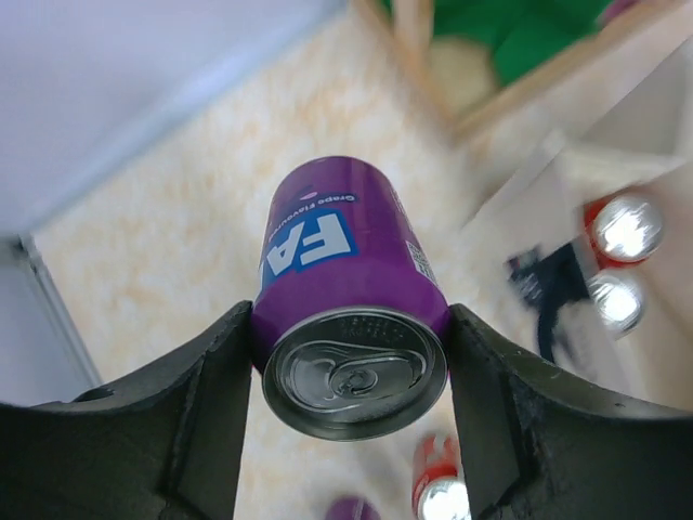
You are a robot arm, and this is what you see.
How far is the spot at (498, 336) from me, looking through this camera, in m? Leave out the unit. 0.110
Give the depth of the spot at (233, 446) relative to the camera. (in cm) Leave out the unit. 11.5
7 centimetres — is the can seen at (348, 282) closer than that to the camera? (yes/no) No
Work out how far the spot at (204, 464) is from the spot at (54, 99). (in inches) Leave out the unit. 20.8
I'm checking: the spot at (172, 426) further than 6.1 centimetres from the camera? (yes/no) Yes
